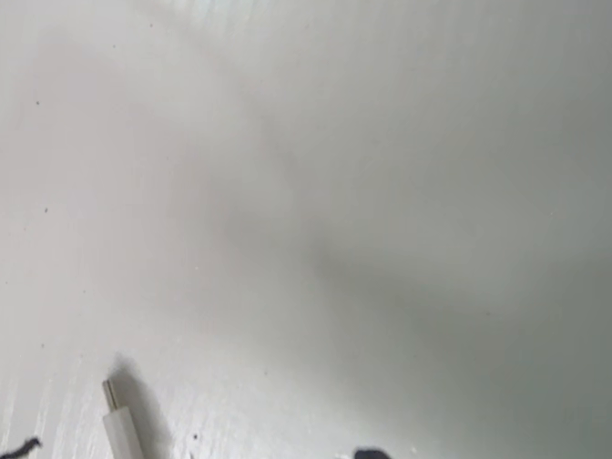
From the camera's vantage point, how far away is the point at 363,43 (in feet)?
0.462

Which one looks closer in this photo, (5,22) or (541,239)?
(541,239)

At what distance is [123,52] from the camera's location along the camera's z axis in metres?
0.158

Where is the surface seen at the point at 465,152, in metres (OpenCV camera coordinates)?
(0.032, -0.016, 0.136)

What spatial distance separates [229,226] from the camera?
0.151m

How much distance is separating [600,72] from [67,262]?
0.432 feet

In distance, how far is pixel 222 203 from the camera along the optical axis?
5.95 inches

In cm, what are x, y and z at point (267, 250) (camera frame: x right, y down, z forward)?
(-1.0, 0.4, 14.8)

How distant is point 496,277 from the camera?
0.135 metres

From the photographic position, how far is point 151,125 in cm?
15.6

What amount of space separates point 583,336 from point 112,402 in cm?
10.7

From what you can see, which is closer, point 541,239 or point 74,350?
point 541,239

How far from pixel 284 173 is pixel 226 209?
1.7 centimetres

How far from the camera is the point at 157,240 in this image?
156mm

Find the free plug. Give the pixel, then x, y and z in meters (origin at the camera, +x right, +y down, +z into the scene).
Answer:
(122, 437), at (-0.046, 0.048, 0.153)

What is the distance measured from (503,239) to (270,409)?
0.062m

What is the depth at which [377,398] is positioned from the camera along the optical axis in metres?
0.143
